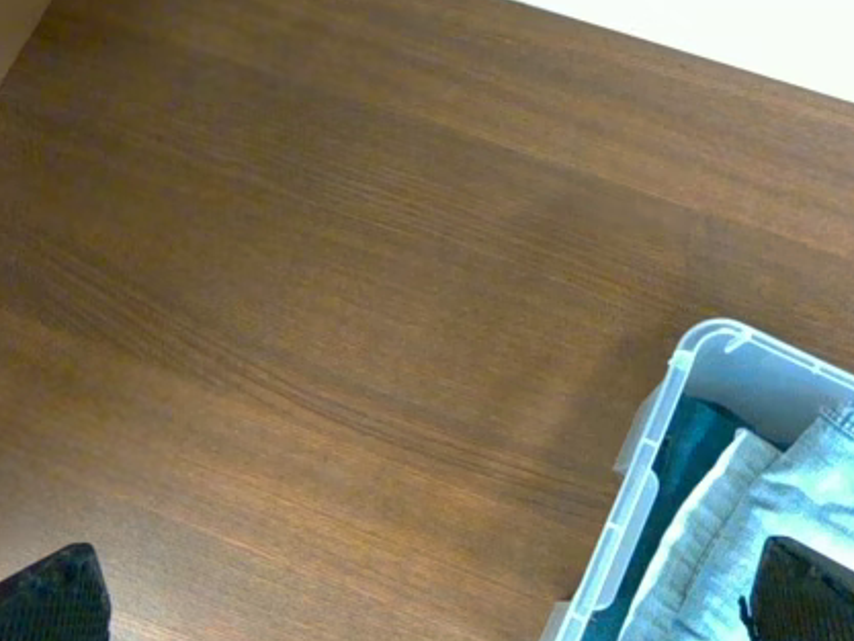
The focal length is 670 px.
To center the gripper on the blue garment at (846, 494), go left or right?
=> Right
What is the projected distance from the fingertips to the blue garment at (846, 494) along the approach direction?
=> About 229 millimeters
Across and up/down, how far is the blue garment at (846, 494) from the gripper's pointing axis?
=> 232 millimeters right, 171 millimeters down
